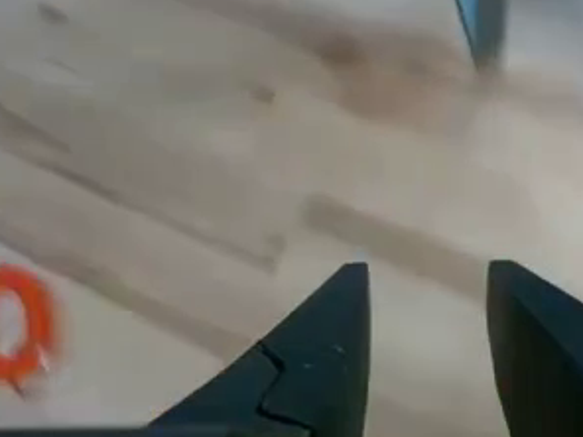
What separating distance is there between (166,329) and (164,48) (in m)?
0.16

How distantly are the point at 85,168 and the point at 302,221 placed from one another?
123mm

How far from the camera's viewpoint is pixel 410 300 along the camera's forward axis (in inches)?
11.05

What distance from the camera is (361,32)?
34.0 cm

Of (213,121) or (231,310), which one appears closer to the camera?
(231,310)

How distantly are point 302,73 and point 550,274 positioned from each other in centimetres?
16.2

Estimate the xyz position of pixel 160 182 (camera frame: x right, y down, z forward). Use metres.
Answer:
(-0.064, -0.019, 0.335)

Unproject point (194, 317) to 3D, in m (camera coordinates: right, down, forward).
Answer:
(-0.043, 0.045, 0.302)

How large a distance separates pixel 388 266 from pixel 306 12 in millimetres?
154

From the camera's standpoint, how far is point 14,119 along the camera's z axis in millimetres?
377

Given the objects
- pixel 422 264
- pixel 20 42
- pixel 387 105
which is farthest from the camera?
pixel 20 42

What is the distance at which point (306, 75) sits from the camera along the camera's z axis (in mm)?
337

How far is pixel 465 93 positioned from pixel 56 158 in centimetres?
21.8

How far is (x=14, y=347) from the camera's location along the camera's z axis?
0.32 m

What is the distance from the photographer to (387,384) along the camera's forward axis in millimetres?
270

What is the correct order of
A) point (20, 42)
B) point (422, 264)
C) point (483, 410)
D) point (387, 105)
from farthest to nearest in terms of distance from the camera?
point (20, 42), point (387, 105), point (422, 264), point (483, 410)

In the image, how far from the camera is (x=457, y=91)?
31.4 cm

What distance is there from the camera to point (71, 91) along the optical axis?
0.38 metres

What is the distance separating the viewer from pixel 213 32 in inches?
14.26

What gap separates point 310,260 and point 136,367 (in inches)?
3.52

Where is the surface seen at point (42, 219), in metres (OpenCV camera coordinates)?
(-0.123, 0.000, 0.342)

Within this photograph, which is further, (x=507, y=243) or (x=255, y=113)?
(x=255, y=113)

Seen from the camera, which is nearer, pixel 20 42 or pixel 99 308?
pixel 99 308
